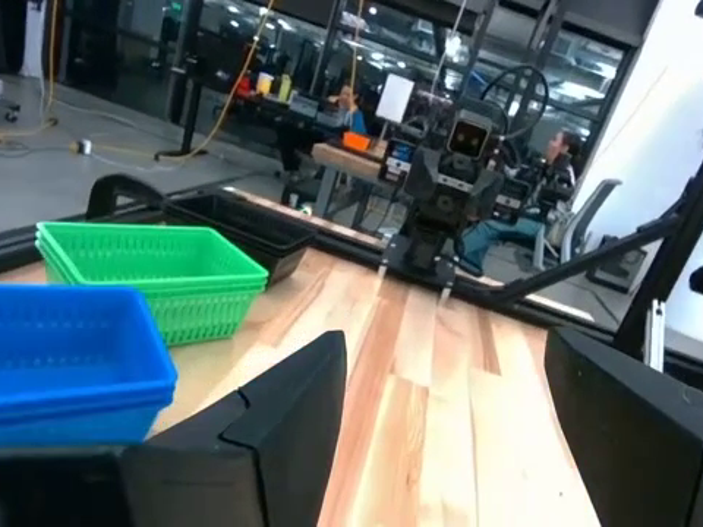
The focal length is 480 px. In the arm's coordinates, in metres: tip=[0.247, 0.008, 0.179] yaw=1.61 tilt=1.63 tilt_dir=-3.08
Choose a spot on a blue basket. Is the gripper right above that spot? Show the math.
Blue basket: pixel (53, 371)
Going straight down, the gripper lands: below the picture
Offset right in the picture ≈ -0.198 m
Offset up in the picture ≈ 0.185 m
Picture right, in the arm's axes = (cos(yaw), sin(yaw)) = (cos(1.61), sin(1.61)) = (-0.039, 0.999)
Picture up, in the arm's axes = (-sin(yaw), cos(yaw)) = (-0.999, -0.039)
Move = offset right × picture right + offset up × picture up = -0.198 × (-0.039, 0.999) + 0.185 × (-0.999, -0.039) = (-0.177, -0.205) m
Target = tip + move = (0.247, 0.008) + (-0.177, -0.205) = (0.070, -0.197) m
Length of the move = √((-0.177)² + (-0.205)²) = 0.271 m
Lined up (within 0.02 m)? 0.271 ≥ 0.02, so no
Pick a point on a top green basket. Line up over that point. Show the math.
Top green basket: pixel (148, 256)
Going straight down, the gripper lands: below the picture
Offset right in the picture ≈ -0.219 m
Offset up in the picture ≈ 0.338 m
Picture right, in the arm's axes = (cos(yaw), sin(yaw)) = (cos(1.61), sin(1.61)) = (-0.039, 0.999)
Picture up, in the arm's axes = (-sin(yaw), cos(yaw)) = (-0.999, -0.039)
Move = offset right × picture right + offset up × picture up = -0.219 × (-0.039, 0.999) + 0.338 × (-0.999, -0.039) = (-0.329, -0.232) m
Target = tip + move = (0.247, 0.008) + (-0.329, -0.232) = (-0.082, -0.224) m
Length of the move = √((-0.329)² + (-0.232)²) = 0.403 m
Already lined up (within 0.02 m)? 0.403 ≥ 0.02, so no
